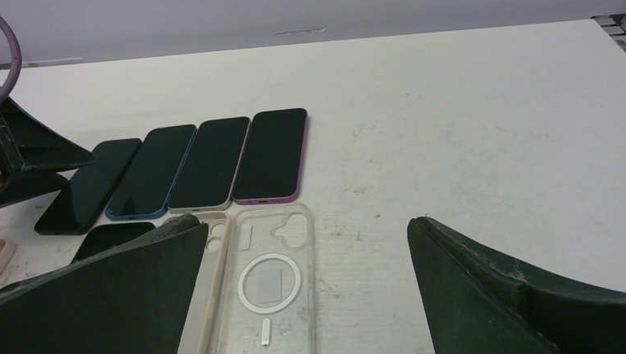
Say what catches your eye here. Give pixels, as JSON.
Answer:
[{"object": "clear case", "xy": [271, 289]}]

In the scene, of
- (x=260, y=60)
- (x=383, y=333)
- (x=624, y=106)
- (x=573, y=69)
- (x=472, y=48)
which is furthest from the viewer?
(x=260, y=60)

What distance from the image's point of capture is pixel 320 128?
1.424 feet

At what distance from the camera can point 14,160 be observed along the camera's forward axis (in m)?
0.312

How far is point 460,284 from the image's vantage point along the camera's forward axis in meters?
0.100

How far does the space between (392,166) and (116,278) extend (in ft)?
1.049

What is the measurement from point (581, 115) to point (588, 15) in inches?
10.98

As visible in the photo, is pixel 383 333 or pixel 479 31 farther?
pixel 479 31

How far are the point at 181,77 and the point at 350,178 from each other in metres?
0.371

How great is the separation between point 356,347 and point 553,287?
0.687 ft

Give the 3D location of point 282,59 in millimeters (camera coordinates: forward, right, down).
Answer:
(569, -48, -189)

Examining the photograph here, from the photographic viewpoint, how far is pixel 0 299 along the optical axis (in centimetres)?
5.6

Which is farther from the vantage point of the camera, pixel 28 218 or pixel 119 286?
pixel 28 218

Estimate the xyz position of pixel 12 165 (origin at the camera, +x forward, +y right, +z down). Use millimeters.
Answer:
(309, -267, -10)

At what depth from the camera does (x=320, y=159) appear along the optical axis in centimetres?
39.7

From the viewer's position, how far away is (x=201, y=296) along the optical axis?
11.73 inches

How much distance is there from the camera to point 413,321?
26.2 cm

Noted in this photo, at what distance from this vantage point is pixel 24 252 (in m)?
0.368
